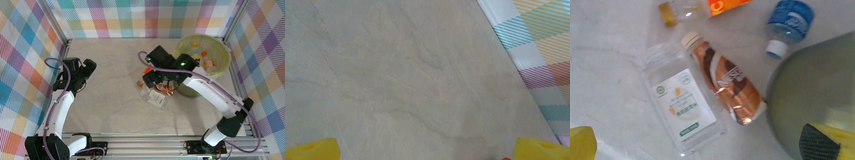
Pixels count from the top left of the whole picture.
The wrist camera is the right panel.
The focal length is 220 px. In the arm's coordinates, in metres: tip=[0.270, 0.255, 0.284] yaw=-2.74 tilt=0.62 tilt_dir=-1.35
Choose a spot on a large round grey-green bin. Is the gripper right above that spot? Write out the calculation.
Large round grey-green bin: at (817, 82)
Going straight down, the gripper lands at: (678, 103)
Error right in the picture: about 0.151 m
Error up in the picture: about 0.025 m
Picture right, in the arm's axes = (cos(yaw), sin(yaw)) = (cos(-2.74), sin(-2.74)) = (-0.920, -0.391)
Picture up, in the arm's axes = (-sin(yaw), cos(yaw)) = (0.391, -0.920)
Move = error right * picture right + error up * picture up = 0.151 * (-0.920, -0.391) + 0.025 * (0.391, -0.920) = (-0.129, -0.082) m
New position = tip + move = (0.270, 0.255) + (-0.129, -0.082) = (0.141, 0.173) m
Distance to move = sqrt((-0.129)^2 + (-0.082)^2) = 0.153 m
Lined up (within 0.02 m)? 0.153 >= 0.02, so no
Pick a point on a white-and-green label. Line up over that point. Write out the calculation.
White-and-green label: at (683, 107)
Going straight down, the gripper lands at: (678, 103)
Error right in the picture: about 0.008 m
Error up in the picture: about -0.005 m
Picture right, in the arm's axes = (cos(yaw), sin(yaw)) = (cos(-2.74), sin(-2.74)) = (-0.920, -0.391)
Picture up, in the arm's axes = (-sin(yaw), cos(yaw)) = (0.391, -0.920)
Move = error right * picture right + error up * picture up = 0.008 * (-0.920, -0.391) + (-0.005) * (0.391, -0.920) = (-0.009, 0.001) m
New position = tip + move = (0.270, 0.255) + (-0.009, 0.001) = (0.261, 0.256) m
Distance to move = sqrt((-0.009)^2 + 0.001^2) = 0.009 m
Lined up to begin with (within 0.02 m)? 0.009 < 0.02, so yes
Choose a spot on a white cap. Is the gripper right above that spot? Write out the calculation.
White cap: at (777, 48)
Going straight down, the gripper lands at: (678, 103)
Error right in the picture: about 0.155 m
Error up in the picture: about 0.081 m
Picture right, in the arm's axes = (cos(yaw), sin(yaw)) = (cos(-2.74), sin(-2.74)) = (-0.920, -0.391)
Picture up, in the arm's axes = (-sin(yaw), cos(yaw)) = (0.391, -0.920)
Move = error right * picture right + error up * picture up = 0.155 * (-0.920, -0.391) + 0.081 * (0.391, -0.920) = (-0.111, -0.135) m
New position = tip + move = (0.270, 0.255) + (-0.111, -0.135) = (0.159, 0.120) m
Distance to move = sqrt((-0.111)^2 + (-0.135)^2) = 0.175 m
Lined up (within 0.02 m)? 0.175 >= 0.02, so no
